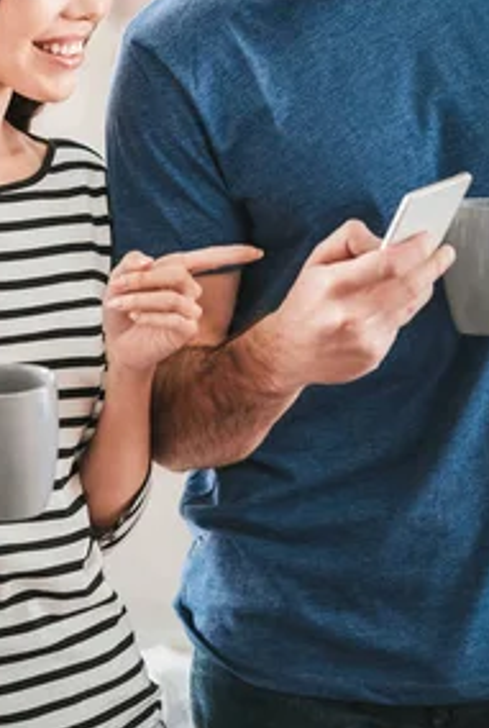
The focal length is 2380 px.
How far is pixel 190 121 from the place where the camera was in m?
1.96

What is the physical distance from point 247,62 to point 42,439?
1.49ft

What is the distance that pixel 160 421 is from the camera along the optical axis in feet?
6.28

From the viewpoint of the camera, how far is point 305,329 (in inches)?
69.0

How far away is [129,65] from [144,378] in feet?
1.02

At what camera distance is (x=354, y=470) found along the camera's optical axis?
196 centimetres

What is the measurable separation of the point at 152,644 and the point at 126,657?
0.85 meters

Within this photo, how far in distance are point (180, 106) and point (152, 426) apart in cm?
27

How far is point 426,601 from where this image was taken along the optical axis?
1969mm

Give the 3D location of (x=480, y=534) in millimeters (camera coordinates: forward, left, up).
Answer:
(1973, -193, -139)

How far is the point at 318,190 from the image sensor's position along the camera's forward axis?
1.94 metres

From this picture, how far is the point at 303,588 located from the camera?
197 cm

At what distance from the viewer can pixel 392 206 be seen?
1.95 metres

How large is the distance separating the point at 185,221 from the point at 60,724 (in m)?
0.42

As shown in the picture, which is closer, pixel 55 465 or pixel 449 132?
pixel 55 465

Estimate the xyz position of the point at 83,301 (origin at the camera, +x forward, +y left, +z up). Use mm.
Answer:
(1846, 125, 49)

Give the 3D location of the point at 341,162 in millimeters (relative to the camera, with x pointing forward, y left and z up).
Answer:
(1941, -79, 164)

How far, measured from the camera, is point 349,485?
197 centimetres

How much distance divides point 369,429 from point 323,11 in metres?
0.35
